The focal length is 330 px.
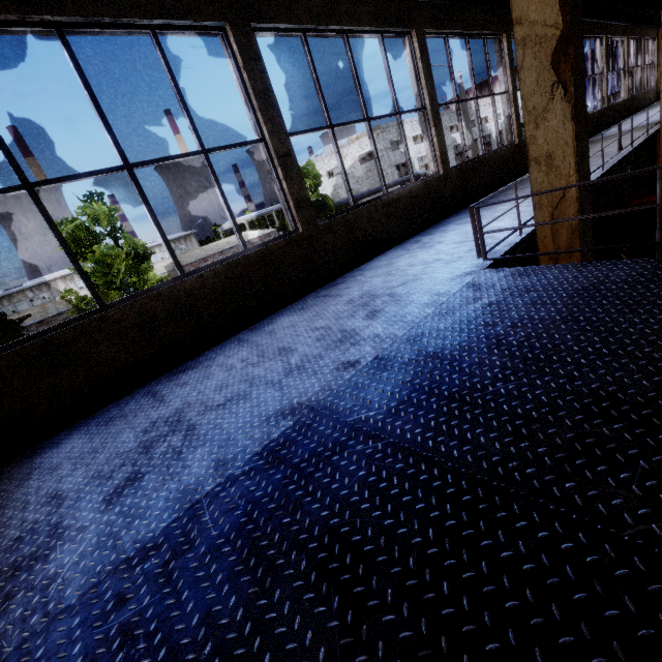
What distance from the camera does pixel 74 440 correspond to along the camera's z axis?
306cm

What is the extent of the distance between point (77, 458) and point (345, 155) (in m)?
46.3

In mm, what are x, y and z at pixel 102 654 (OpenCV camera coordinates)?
(-829, 1175, 1203)

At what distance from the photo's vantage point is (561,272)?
9.34ft

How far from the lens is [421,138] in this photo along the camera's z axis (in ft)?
217

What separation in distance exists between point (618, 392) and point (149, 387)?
402cm

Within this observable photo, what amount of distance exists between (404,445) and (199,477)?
48.1 inches

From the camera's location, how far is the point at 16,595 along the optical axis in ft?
5.23

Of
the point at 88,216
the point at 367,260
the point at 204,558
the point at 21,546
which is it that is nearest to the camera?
the point at 204,558

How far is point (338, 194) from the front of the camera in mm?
46438

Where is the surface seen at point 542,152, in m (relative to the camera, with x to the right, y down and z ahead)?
(2.38, -2.01, 3.72)

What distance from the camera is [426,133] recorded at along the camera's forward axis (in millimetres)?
7078

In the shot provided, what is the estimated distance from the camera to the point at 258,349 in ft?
12.0

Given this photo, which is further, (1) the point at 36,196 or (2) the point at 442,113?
(2) the point at 442,113

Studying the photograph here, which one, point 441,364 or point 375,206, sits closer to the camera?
point 441,364

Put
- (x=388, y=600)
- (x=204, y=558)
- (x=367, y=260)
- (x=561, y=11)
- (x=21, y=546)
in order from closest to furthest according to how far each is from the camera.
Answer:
1. (x=388, y=600)
2. (x=204, y=558)
3. (x=21, y=546)
4. (x=561, y=11)
5. (x=367, y=260)

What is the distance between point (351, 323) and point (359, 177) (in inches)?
1728

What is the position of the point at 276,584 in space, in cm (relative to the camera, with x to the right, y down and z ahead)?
(-20, 94, 122)

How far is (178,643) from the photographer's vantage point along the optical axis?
3.77ft

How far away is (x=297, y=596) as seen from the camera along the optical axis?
116cm

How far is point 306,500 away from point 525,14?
188 inches

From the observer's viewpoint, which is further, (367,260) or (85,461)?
(367,260)

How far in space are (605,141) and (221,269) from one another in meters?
13.4
